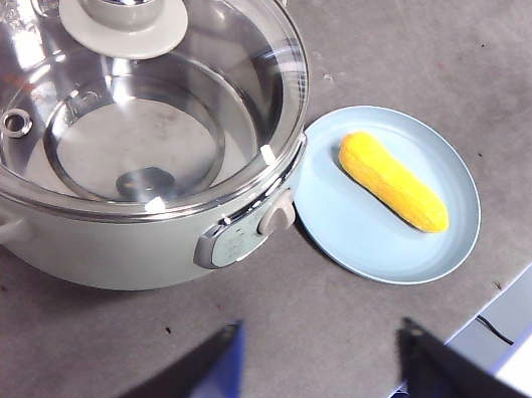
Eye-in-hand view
Input: Please tell me how long the corn is. No need to be exact. Answer in a sentence.
Output: It's 13 cm long.
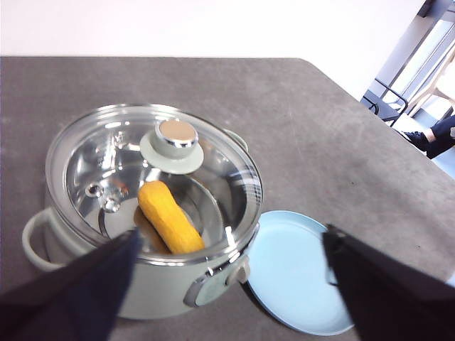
Input: Please tell me how long the lid at pixel (x=98, y=161) is. No need to be exact. Answer in a sentence.
Output: It's 24 cm long.
